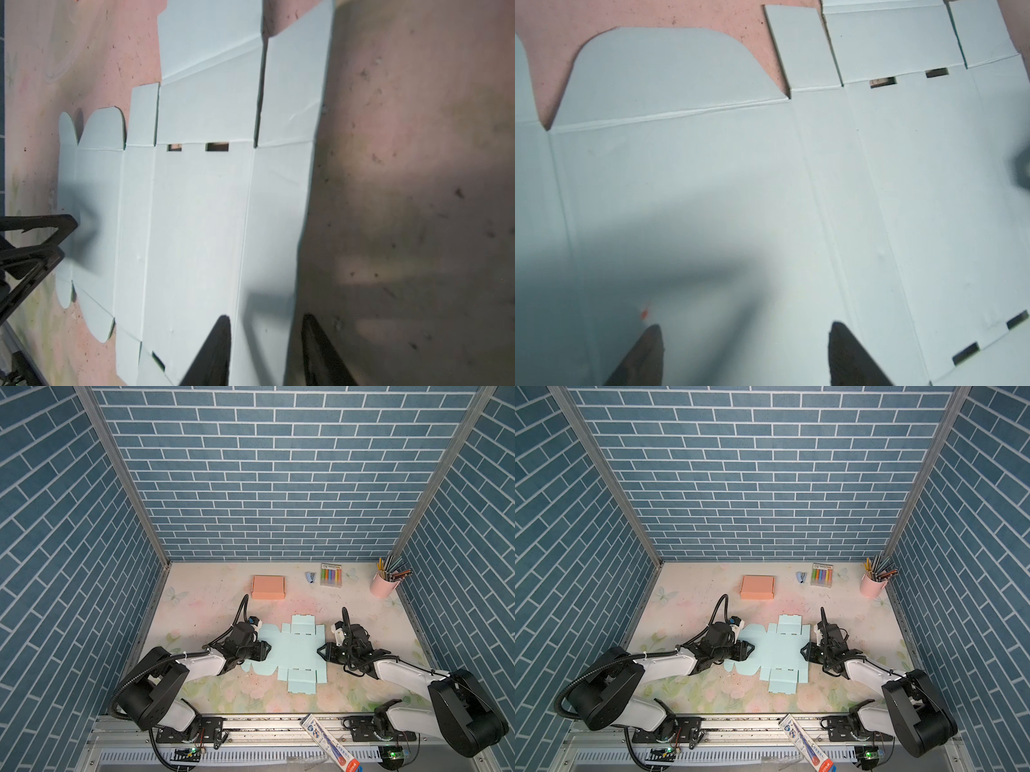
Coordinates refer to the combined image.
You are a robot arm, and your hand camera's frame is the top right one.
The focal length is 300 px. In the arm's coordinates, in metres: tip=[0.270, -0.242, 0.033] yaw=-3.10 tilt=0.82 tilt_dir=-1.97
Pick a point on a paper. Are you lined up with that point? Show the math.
Paper: pixel (697, 196)
Spot straight below the gripper: (714, 321)
Gap right in the picture ≈ -0.008 m
Gap up in the picture ≈ 0.044 m
Picture right, in the arm's axes = (cos(yaw), sin(yaw)) = (cos(-3.10), sin(-3.10)) = (-0.999, -0.042)
Picture up, in the arm's axes = (-sin(yaw), cos(yaw)) = (0.042, -0.999)
Move = gap right × picture right + gap up × picture up = -0.008 × (-0.999, -0.042) + 0.044 × (0.042, -0.999) = (0.010, -0.044) m
New position = tip + move = (0.270, -0.242) + (0.010, -0.044) = (0.280, -0.286) m
Length of the move = √(0.010² + (-0.044)²) = 0.045 m
Lined up (within 0.02 m)? 0.045 ≥ 0.02, so no
